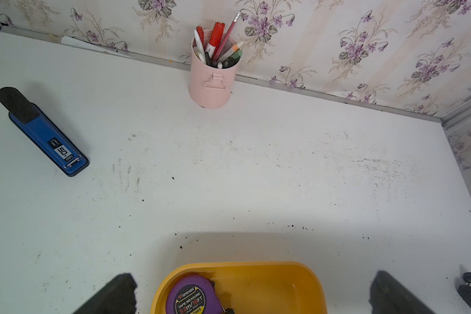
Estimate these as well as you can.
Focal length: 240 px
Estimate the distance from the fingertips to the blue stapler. 42.7cm
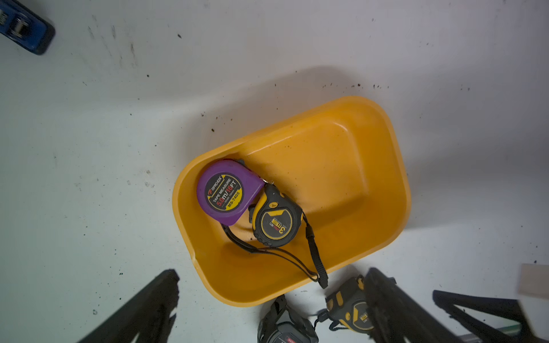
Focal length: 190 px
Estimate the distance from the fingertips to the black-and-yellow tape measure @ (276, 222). 13.7cm
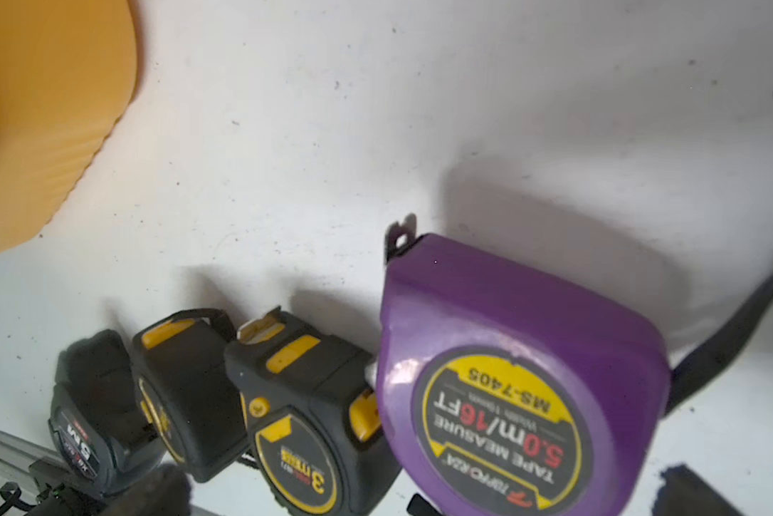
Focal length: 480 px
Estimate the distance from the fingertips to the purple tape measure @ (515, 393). 2.9cm
